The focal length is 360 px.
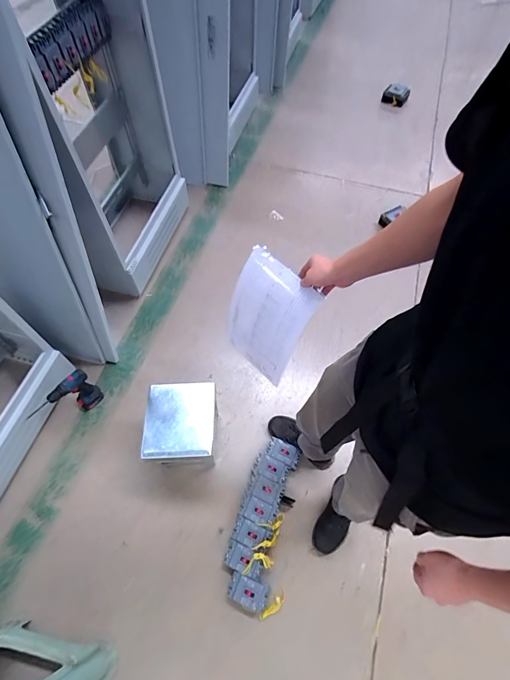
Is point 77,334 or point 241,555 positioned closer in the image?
point 241,555

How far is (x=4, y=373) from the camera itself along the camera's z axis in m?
1.549

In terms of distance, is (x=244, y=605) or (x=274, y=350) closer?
(x=274, y=350)

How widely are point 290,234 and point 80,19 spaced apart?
4.278 feet

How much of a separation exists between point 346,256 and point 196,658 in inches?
49.31

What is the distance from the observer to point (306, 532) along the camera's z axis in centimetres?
126.7

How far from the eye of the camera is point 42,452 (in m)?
1.360

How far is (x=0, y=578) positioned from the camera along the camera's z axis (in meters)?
1.166

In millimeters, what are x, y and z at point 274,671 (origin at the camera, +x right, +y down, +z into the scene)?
(61, 1010, 1084)

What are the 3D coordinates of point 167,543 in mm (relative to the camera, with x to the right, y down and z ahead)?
(-306, 710, 1241)

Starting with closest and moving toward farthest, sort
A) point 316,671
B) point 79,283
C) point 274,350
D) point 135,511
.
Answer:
point 274,350 → point 316,671 → point 135,511 → point 79,283

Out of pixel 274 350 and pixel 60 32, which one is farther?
pixel 60 32

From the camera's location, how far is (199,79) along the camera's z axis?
68.38 inches

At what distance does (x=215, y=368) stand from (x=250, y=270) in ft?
2.614

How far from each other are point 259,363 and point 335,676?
1.000 meters

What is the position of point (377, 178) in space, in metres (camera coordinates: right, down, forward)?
(0.736, -0.968, 2.140)

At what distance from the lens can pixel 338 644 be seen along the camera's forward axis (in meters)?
1.112

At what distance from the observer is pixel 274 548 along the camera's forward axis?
1.236 metres

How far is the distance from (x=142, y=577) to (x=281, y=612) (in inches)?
18.46

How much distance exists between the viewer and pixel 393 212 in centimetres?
189.5

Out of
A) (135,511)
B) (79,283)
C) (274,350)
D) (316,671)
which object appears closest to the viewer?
(274,350)

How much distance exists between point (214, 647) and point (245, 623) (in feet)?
0.363

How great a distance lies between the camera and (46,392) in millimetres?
1316
